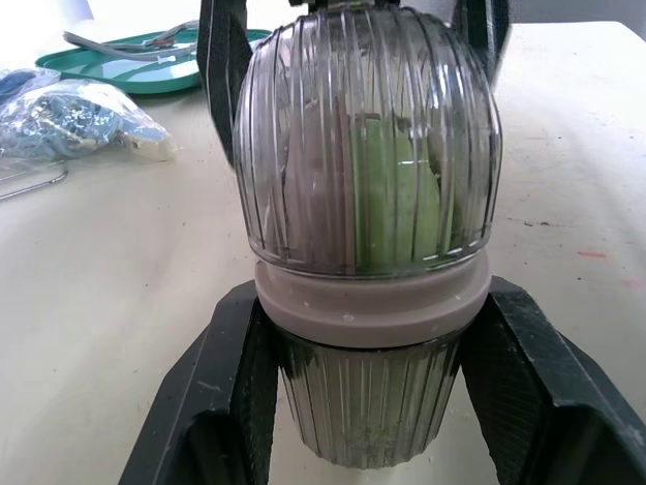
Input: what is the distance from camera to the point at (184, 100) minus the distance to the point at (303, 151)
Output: Around 30.5 cm.
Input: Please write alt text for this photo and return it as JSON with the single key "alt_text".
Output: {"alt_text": "Close-up of a ribbed transparent container between black gripper fingers, over a worn off-white table"}
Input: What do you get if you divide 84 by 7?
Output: Dividing 84 by 7 gives 12.
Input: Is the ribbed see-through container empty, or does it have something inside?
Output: It has something inside, including a bright green item visible through its clear upper part.
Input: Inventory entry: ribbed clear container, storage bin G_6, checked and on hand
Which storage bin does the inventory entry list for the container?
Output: Bin G_6
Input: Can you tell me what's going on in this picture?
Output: A black gripper is around a clear, ribbed plastic container with a pinkish band, above a scuffed pale tabletop with a plastic bag and a green tray in the background.
